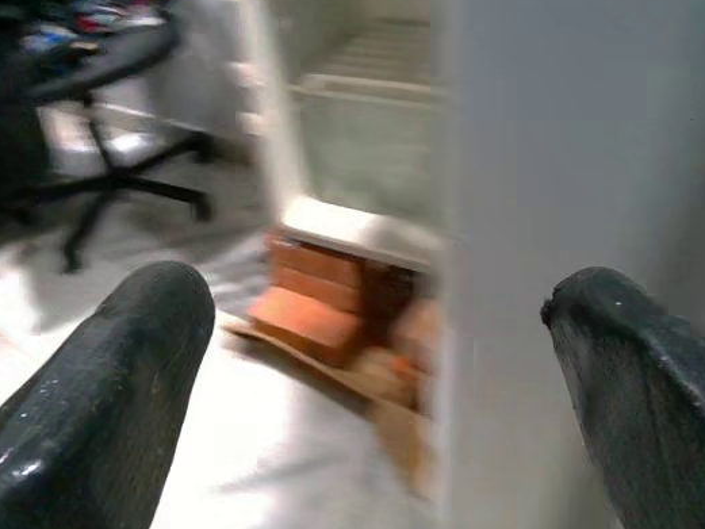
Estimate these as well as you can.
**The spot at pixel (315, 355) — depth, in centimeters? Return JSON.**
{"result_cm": 97.0}

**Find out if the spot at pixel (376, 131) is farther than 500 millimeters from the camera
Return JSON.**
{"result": true}

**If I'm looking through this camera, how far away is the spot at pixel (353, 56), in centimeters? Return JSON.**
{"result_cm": 87.2}

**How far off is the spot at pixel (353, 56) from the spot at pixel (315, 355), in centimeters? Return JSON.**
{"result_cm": 51.4}

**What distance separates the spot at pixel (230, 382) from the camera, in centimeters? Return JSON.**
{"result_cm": 98.2}

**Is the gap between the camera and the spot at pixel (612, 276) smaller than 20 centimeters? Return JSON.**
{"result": true}

